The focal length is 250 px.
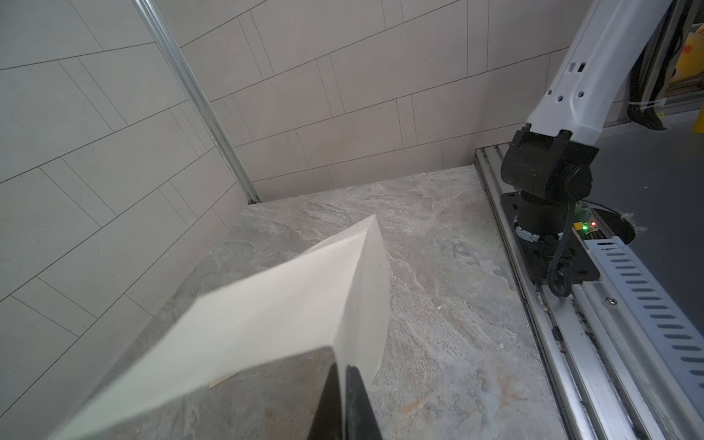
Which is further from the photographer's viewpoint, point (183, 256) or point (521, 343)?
point (183, 256)

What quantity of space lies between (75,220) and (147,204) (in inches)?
5.32

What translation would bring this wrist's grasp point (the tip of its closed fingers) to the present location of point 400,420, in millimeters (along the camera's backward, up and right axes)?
(-182, -145, 69)

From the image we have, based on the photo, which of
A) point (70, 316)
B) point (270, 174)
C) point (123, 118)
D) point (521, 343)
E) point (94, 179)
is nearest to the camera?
point (521, 343)

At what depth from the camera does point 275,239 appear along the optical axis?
2.096ft

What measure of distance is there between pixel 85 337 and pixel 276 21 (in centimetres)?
74.4

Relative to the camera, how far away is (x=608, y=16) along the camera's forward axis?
248mm

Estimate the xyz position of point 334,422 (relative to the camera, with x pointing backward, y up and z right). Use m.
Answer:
(-0.065, -0.047, -0.001)

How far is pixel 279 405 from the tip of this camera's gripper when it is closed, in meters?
0.296

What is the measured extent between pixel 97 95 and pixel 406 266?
2.360 feet

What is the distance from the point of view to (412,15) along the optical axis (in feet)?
1.688

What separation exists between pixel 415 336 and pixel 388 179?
0.434m

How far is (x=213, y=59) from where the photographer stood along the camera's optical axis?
653 millimetres

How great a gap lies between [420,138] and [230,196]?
62.0 cm

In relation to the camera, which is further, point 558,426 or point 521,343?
point 521,343

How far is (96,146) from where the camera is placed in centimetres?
51.7

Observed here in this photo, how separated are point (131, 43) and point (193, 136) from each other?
21.6cm

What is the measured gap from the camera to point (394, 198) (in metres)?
0.601

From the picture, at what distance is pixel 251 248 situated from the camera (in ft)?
2.101

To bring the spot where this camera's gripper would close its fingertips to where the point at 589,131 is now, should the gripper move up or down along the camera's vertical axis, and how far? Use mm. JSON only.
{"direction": "up", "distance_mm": 159}

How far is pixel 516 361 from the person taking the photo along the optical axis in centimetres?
28.2

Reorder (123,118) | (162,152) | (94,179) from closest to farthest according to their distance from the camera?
(94,179), (123,118), (162,152)

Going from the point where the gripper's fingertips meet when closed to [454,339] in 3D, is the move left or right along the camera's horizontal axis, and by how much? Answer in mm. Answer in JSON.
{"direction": "right", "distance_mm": 151}

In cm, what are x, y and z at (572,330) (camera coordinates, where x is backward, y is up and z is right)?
(-28.4, -10.5, 27.1)

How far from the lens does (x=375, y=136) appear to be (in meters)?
0.682

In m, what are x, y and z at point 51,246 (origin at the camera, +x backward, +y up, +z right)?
(-0.448, -0.019, -0.528)
